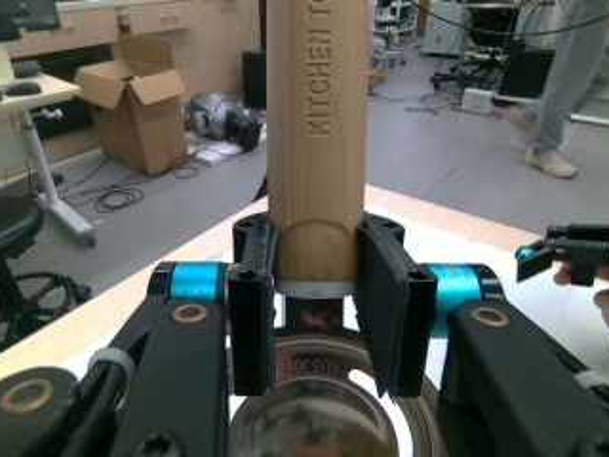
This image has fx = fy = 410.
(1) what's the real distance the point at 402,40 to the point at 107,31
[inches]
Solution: I'd say 136.9 in.
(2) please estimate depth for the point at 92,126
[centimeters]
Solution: 254.7 cm from the camera.
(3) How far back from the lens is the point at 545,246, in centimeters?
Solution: The depth is 39.5 cm.
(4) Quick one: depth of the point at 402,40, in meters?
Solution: I'd estimate 4.825 m.
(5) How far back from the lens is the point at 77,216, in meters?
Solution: Somewhere near 1.751 m.
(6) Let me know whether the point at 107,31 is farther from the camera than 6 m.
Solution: No
